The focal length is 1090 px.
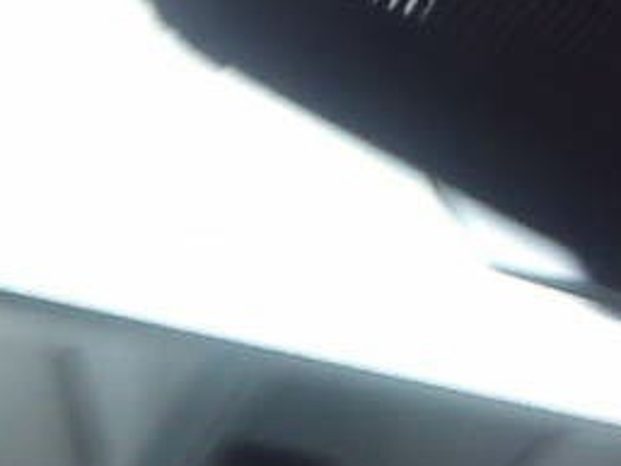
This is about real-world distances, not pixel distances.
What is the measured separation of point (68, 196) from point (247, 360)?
160 mm

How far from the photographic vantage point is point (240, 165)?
89.1cm

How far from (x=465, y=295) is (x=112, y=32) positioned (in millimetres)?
389

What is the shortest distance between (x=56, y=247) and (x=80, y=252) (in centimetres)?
1.6

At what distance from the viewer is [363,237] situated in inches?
35.33

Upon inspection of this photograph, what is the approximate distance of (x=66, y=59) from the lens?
888 millimetres

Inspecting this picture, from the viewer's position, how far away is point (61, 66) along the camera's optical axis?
0.871 m

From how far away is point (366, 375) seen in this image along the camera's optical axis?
735mm

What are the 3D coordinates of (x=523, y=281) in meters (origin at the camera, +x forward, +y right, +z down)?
(0.998, 0.185, 0.044)

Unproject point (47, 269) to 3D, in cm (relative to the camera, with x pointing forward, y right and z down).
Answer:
(62.8, -15.3, 2.1)

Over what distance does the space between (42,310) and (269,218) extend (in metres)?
0.271

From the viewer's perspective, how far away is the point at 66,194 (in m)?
0.710

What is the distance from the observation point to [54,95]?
0.822 metres

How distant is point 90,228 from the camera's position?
0.692 meters

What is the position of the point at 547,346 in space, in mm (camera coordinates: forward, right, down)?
(908, 188, 92)

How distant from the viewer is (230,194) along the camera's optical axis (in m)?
0.840
